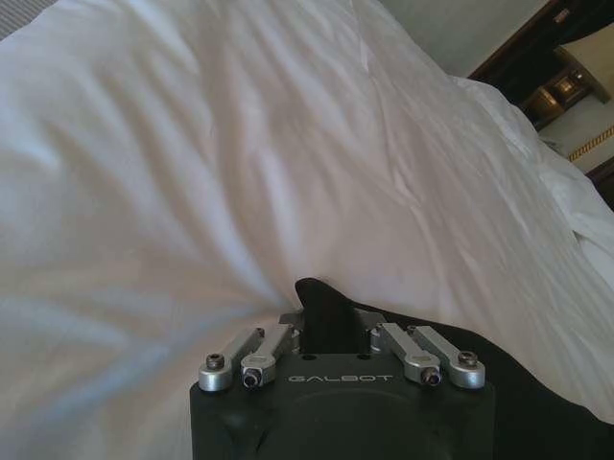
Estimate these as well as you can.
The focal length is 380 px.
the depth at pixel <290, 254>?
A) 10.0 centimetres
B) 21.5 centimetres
B
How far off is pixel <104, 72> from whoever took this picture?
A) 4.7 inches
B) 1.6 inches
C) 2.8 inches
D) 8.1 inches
D
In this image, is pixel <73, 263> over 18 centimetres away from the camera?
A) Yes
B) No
B
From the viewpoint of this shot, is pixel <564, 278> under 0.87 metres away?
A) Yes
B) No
A
